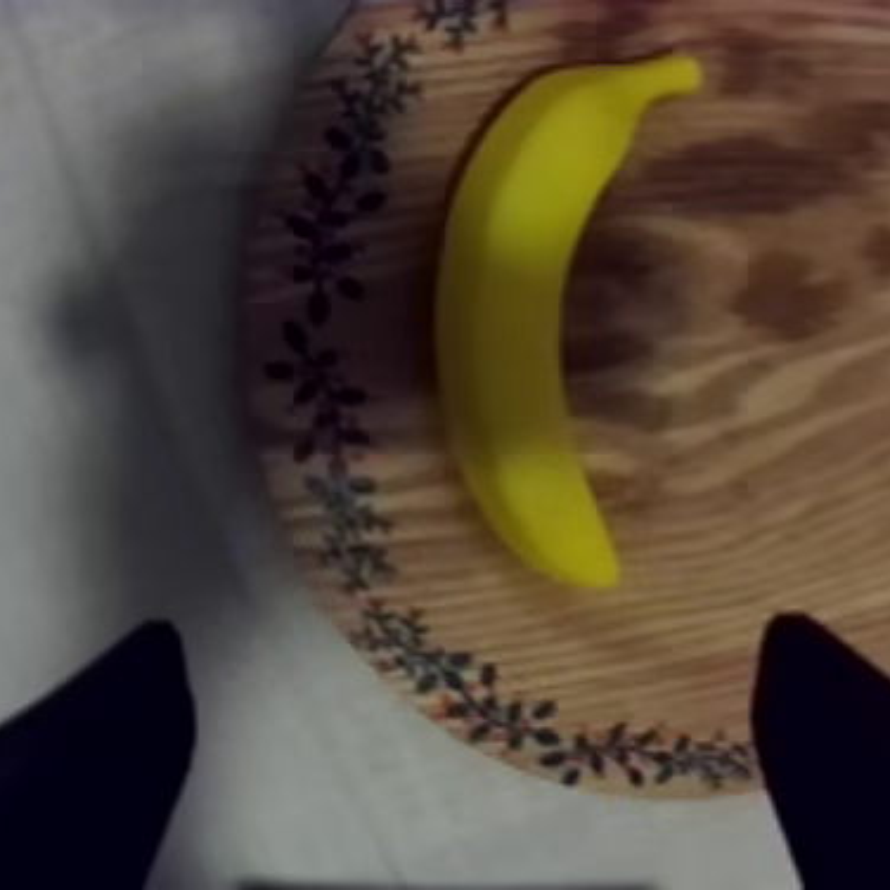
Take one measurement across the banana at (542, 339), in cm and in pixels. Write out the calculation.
Actual size ≈ 12.5 cm
Edges: (507, 546), (589, 65)
Size in the image = √((589 − 507)² + (546 − 65)²) = 488 px
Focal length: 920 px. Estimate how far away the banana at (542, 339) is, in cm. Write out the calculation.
Distance from the camera = focal length × actual size / size in the image = 920 × 12.5 / 488 = 23.6 cm
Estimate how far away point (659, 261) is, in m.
0.249
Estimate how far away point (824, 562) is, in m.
0.283
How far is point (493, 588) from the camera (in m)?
0.262
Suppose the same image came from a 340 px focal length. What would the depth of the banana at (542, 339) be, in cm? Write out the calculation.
Distance from the camera = focal length × actual size / size in the image = 340 × 12.5 / 488 = 8.7 cm
